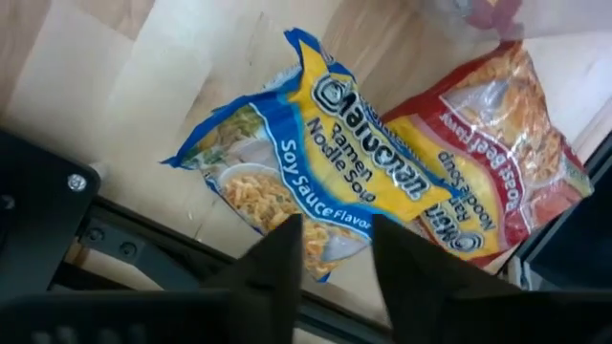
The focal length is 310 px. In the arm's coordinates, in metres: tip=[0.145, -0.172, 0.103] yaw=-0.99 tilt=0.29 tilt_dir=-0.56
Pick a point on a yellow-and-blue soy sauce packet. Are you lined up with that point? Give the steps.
Yellow-and-blue soy sauce packet: at (306, 177)
Where the gripper would land: (308, 195)
Gap right in the picture ≈ 0.000 m
Gap up in the picture ≈ 0.009 m
Picture right, in the arm's axes = (cos(yaw), sin(yaw)) = (cos(-0.99), sin(-0.99)) = (0.549, -0.836)
Picture up, in the arm's axes = (-sin(yaw), cos(yaw)) = (0.836, 0.549)
Move = gap right × picture right + gap up × picture up = 0.000 × (0.549, -0.836) + 0.009 × (0.836, 0.549) = (0.008, 0.005) m
Target = tip + move = (0.145, -0.172) + (0.008, 0.005) = (0.153, -0.167) m
Distance to move = √(0.008² + 0.005²) = 0.009 m
Lined up (within 0.02 m)? 0.009 < 0.02, so yes
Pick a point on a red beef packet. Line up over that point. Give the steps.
Red beef packet: at (488, 182)
Where the gripper would land: (308, 195)
Gap right in the picture ≈ 0.097 m
Gap up in the picture ≈ 0.002 m
Picture right, in the arm's axes = (cos(yaw), sin(yaw)) = (cos(-0.99), sin(-0.99)) = (0.549, -0.836)
Picture up, in the arm's axes = (-sin(yaw), cos(yaw)) = (0.836, 0.549)
Move = gap right × picture right + gap up × picture up = 0.097 × (0.549, -0.836) + 0.002 × (0.836, 0.549) = (0.055, -0.080) m
Target = tip + move = (0.145, -0.172) + (0.055, -0.080) = (0.200, -0.252) m
Distance to move = √(0.055² + (-0.080)²) = 0.097 m
Lined up before the move (within 0.02 m)? 0.097 ≥ 0.02, so no
